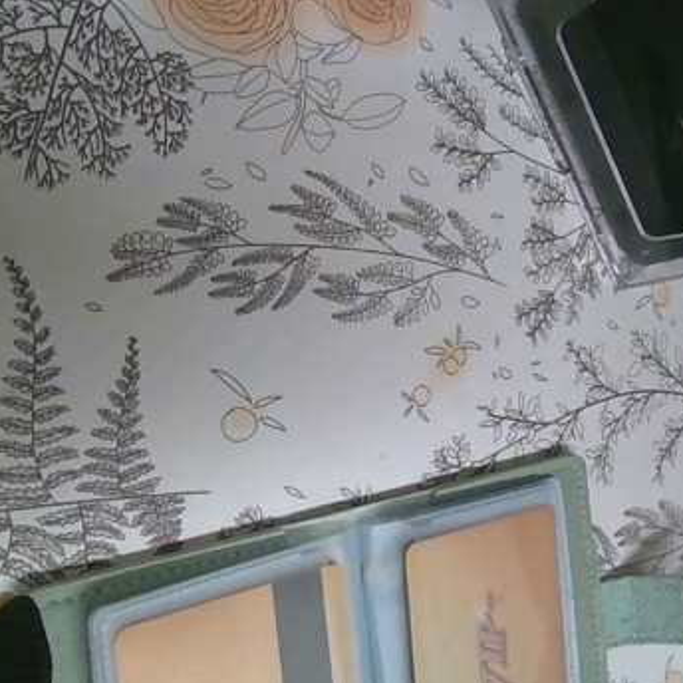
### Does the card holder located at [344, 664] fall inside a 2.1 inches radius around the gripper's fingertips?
no

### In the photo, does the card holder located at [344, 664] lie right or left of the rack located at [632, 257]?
left

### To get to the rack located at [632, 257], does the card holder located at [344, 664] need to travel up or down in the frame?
up

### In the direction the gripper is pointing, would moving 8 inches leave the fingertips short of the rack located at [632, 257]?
no

